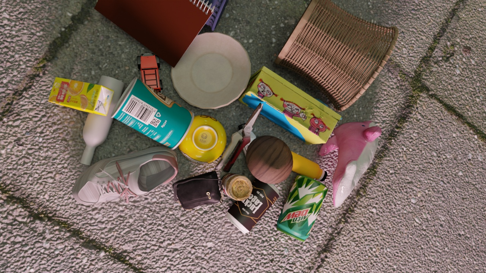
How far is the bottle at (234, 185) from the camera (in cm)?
80.2
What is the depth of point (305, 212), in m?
0.806
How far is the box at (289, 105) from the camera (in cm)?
83.3
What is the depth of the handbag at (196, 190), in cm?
79.4
